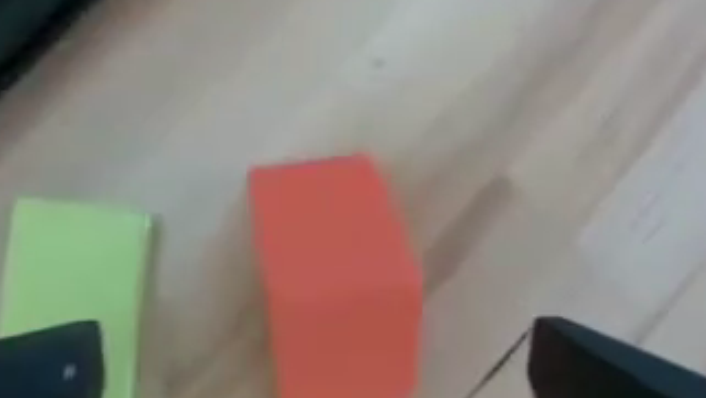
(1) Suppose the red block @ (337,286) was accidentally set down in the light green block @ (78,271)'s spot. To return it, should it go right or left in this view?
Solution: right
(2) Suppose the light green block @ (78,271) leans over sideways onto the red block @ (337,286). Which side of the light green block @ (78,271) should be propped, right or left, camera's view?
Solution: right
